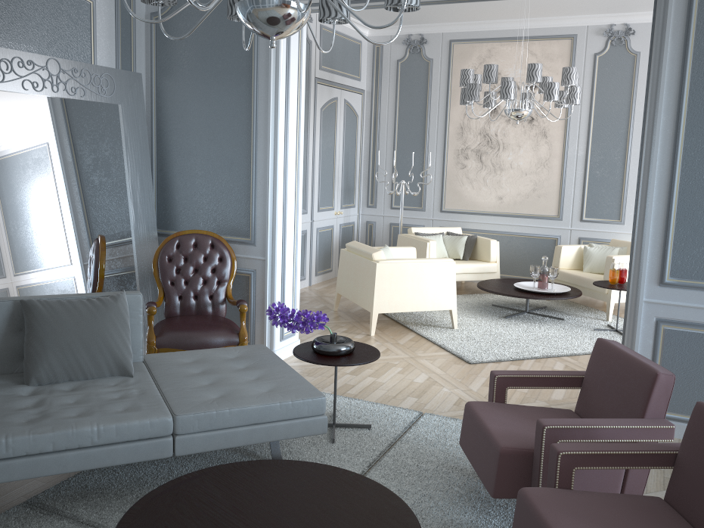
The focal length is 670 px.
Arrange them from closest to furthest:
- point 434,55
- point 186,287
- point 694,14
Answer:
point 694,14 → point 186,287 → point 434,55

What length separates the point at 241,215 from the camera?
4.19 metres

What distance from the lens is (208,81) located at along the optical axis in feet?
13.7

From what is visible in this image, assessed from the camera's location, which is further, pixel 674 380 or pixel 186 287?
pixel 186 287

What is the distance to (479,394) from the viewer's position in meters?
3.82

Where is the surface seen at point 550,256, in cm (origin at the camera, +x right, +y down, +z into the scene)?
(206, -8, 700)

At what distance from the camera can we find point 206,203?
4289 millimetres

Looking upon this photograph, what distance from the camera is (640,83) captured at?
6448mm

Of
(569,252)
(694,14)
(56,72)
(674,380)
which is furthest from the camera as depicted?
(569,252)

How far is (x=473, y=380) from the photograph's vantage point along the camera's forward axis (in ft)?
13.3

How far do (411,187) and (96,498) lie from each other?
5560mm

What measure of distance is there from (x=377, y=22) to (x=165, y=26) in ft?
11.2

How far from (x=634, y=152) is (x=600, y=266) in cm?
125

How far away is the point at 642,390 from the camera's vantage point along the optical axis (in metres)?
2.31

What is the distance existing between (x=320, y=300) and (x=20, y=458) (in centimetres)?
404

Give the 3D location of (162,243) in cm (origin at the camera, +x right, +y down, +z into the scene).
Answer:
(-115, -12, 405)

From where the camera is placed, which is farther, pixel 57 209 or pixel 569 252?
pixel 569 252

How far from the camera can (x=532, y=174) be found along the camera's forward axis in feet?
22.9

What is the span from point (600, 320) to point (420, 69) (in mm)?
3342

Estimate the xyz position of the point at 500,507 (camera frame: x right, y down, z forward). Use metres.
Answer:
(0.56, 0.92, 2.56)

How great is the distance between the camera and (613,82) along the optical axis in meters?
6.54

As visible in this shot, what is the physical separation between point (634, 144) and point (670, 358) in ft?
12.6
